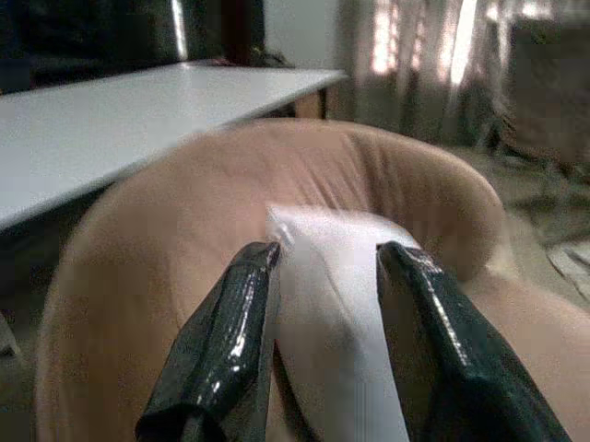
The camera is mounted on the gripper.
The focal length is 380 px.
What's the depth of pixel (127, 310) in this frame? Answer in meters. Estimated at 0.29 meters.
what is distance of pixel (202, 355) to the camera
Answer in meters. The depth is 0.06 meters.
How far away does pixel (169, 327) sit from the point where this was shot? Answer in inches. 11 inches from the camera.
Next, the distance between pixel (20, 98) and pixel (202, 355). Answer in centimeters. Estimated: 112 centimeters.
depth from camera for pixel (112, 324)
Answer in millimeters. About 281 millimeters from the camera.
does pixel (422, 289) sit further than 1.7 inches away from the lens yep
